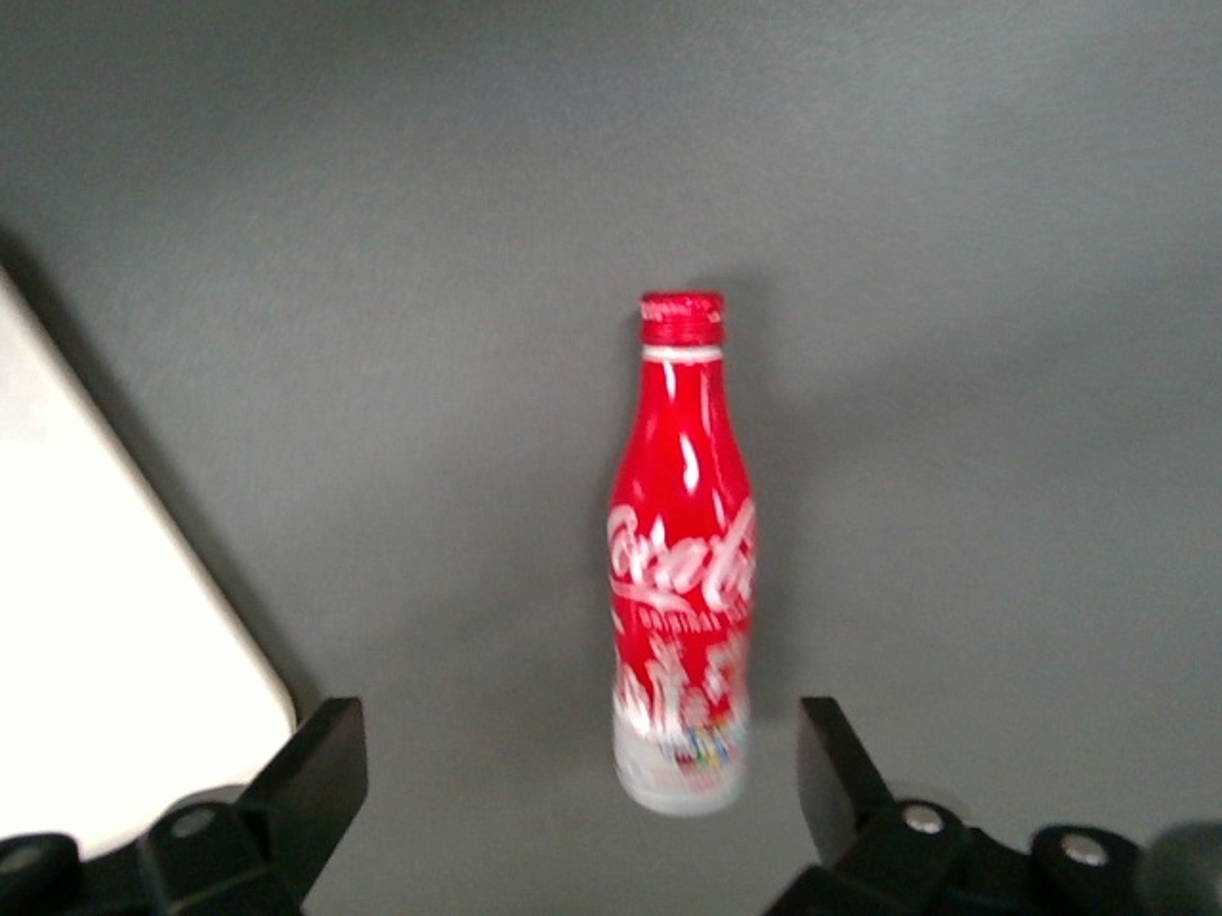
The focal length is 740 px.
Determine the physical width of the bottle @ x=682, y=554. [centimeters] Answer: 4.8 cm.
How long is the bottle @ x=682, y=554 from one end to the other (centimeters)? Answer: 18.0 cm.
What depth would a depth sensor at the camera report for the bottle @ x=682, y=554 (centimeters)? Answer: 23.0 cm.
